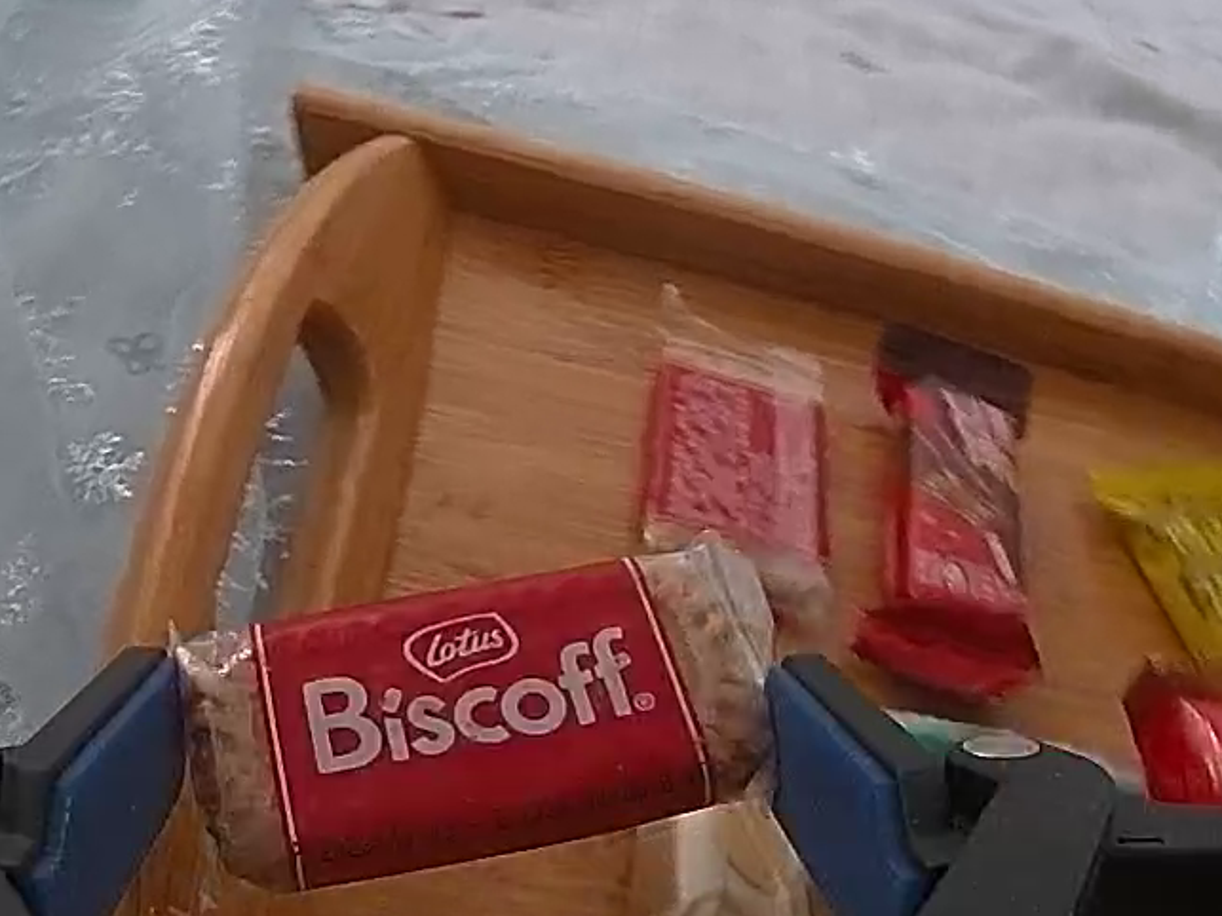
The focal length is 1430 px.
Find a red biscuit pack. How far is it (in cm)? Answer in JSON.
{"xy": [591, 698], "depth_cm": 14.4}
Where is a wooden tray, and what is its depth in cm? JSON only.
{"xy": [466, 286], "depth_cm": 30.8}
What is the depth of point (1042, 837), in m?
0.086
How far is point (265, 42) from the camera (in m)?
0.354
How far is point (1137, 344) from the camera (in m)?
0.335
